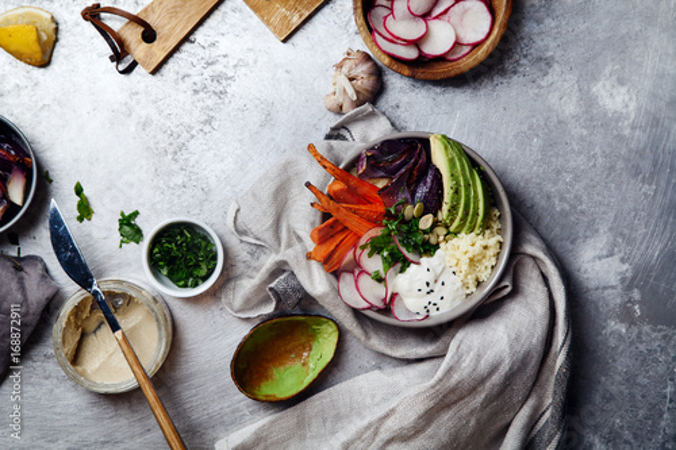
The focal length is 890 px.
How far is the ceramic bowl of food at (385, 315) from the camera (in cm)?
78.3
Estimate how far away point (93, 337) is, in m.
0.85
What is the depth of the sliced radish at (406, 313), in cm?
79.1
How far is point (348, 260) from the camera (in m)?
0.80
